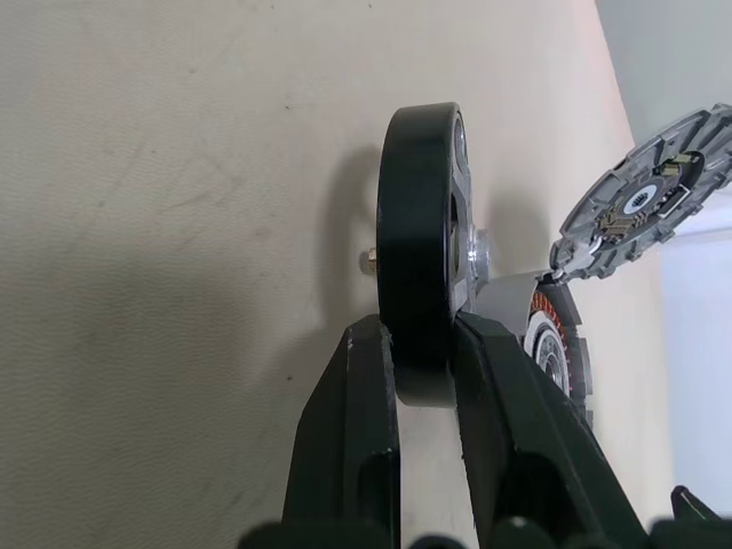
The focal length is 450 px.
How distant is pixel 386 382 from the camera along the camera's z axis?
0.074 metres

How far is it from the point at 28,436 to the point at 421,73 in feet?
0.515

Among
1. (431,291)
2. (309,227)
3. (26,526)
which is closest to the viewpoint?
(26,526)

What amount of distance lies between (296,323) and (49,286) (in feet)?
0.164

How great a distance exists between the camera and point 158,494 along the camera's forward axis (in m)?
0.078

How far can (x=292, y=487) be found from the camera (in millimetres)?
60

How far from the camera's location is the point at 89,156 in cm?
7.6

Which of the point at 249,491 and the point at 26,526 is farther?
the point at 249,491

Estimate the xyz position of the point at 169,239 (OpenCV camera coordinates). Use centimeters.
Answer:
(-3.8, -0.7, 8.6)

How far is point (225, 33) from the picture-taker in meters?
0.100

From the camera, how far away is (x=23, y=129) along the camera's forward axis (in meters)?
0.069

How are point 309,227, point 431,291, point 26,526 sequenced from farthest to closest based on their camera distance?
point 309,227, point 431,291, point 26,526

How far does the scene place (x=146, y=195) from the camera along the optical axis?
0.274 feet

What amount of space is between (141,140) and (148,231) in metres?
0.018

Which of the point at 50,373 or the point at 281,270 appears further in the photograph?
the point at 281,270

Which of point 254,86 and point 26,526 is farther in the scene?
point 254,86

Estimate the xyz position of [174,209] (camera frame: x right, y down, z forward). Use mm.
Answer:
(-37, -13, 87)

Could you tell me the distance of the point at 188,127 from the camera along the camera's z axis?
0.091 metres

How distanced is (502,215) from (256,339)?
162mm

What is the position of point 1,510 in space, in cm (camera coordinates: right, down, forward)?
(-5.1, 3.2, 6.2)

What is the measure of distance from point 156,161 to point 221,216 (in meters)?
0.016

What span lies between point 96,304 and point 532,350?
6.09 inches

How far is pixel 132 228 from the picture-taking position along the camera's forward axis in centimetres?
8.0
